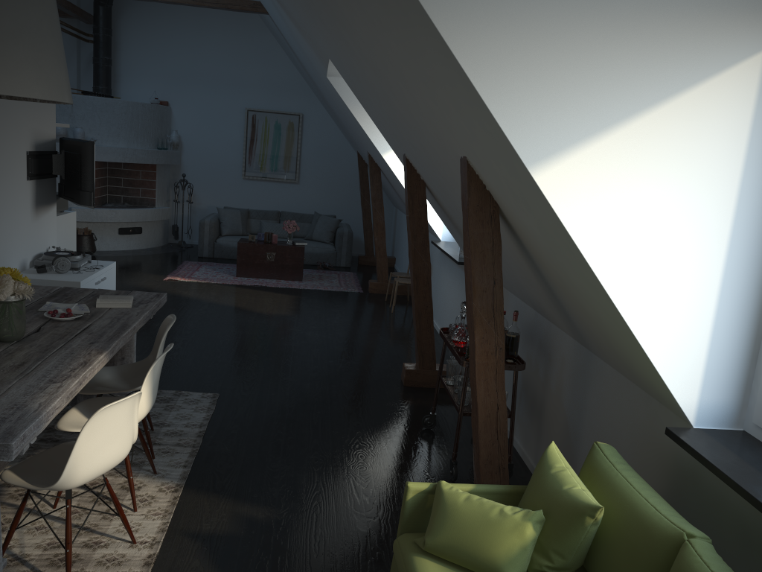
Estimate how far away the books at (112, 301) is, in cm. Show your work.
Edge pixels: (96, 301), (132, 301)
True size ~ 22.9 cm
Size in the image = 132 - 96 = 36 px
Focal length ~ 660 px
Distance = focal length * true size / size in the image = 660 * 22.9 / 36 = 419.8 cm
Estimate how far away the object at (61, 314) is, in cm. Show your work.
Edge pixels: (47, 314), (72, 312)
True size ~ 14.3 cm
Size in the image = sqrt((72 - 47)**2 + (314 - 312)**2) = 25 px
Distance = focal length * true size / size in the image = 660 * 14.3 / 25 = 377.5 cm
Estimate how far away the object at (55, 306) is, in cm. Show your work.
Edge pixels: (39, 308), (77, 305)
True size ~ 23.0 cm
Size in the image = sqrt((77 - 39)**2 + (308 - 305)**2) = 38 px
Distance = focal length * true size / size in the image = 660 * 23.0 / 38 = 399.5 cm
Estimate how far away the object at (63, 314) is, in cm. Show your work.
Edge pixels: (44, 315), (82, 314)
True size ~ 21.7 cm
Size in the image = sqrt((82 - 44)**2 + (315 - 314)**2) = 38 px
Distance = focal length * true size / size in the image = 660 * 21.7 / 38 = 376.9 cm
